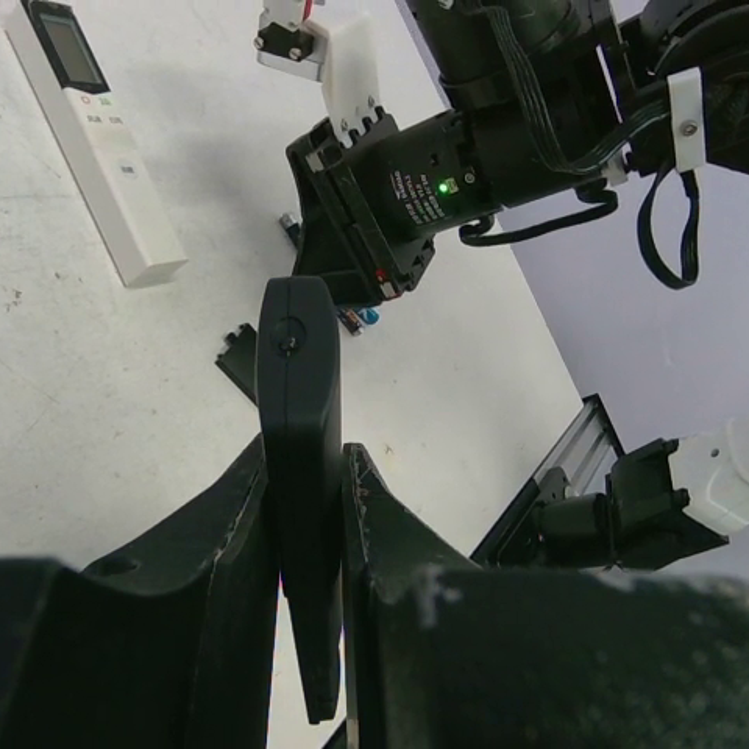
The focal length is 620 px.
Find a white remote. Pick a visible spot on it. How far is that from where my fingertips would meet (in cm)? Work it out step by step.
Where the fingertips would meet: pixel (311, 452), depth ≈ 14.9 cm
White remote: pixel (88, 124), depth ≈ 30.6 cm
Forward = object depth - fingertip depth = 30.6 - 14.9 = 15.7 cm
Right of the fingertips ≈ -11.8 cm
Down from the fingertips ≈ -14.6 cm
Straight-line distance = sqrt(forward^2 + right^2 + down^2) = sqrt(15.7^2 + (-11.8)^2 + (-14.6)^2) = 24.5 cm
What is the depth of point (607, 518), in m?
0.51
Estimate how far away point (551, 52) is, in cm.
24.8
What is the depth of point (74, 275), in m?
0.30
